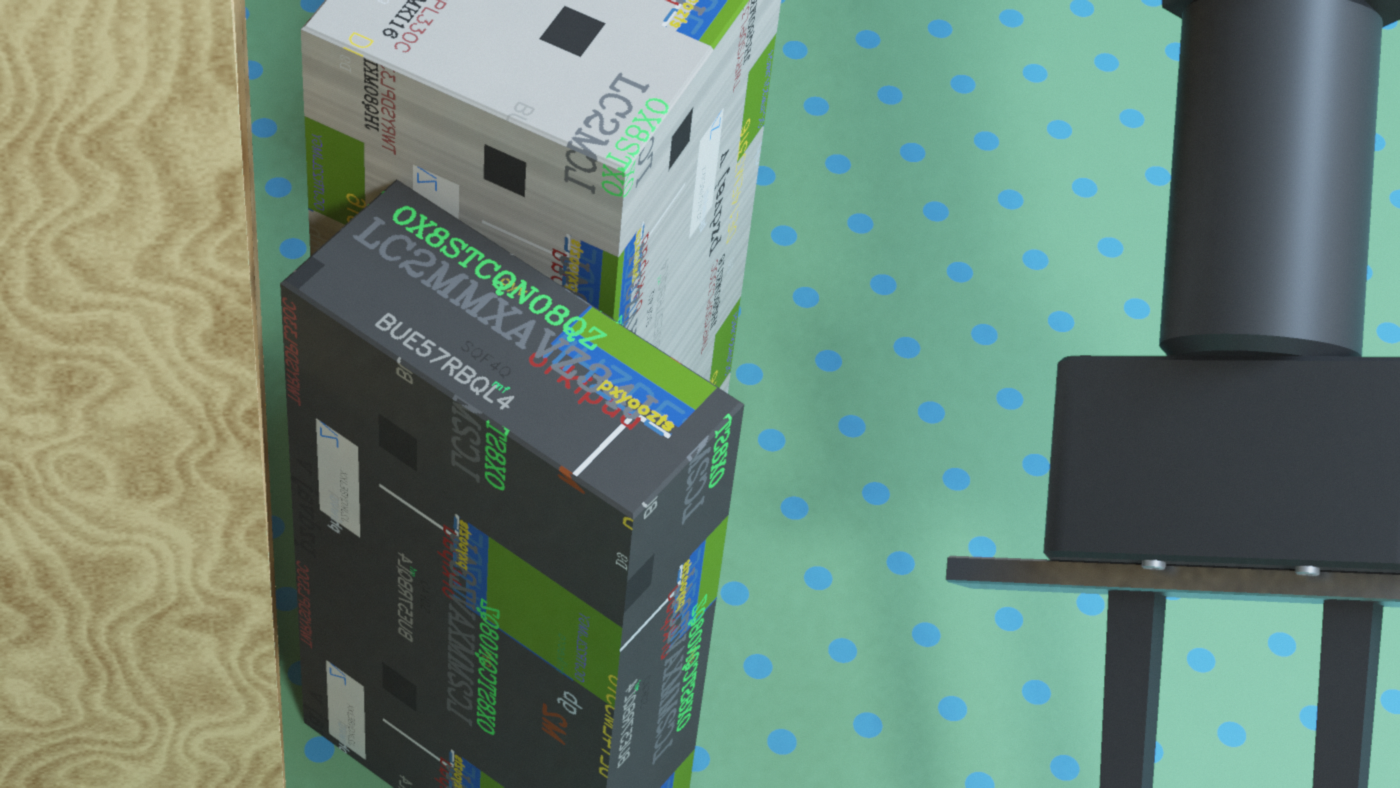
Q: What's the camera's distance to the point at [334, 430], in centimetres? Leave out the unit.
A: 68.5
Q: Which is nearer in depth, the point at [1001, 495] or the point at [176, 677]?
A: point at [176, 677]
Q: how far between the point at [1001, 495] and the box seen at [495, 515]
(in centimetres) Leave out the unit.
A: 23.4
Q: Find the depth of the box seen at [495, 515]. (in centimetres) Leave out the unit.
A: 66.3
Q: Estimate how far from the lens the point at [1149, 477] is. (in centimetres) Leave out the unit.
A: 67.0
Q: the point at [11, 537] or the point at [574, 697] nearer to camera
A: point at [11, 537]
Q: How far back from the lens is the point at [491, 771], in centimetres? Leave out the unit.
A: 74.8
